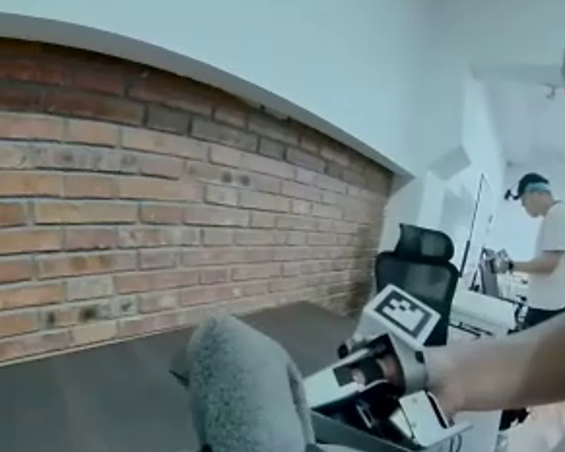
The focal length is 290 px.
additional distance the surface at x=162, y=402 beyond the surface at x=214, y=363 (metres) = 0.357
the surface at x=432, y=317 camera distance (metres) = 0.277
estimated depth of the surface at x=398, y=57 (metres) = 1.330
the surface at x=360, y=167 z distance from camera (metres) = 1.443
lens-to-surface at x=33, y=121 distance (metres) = 0.500
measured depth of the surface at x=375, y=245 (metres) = 1.717
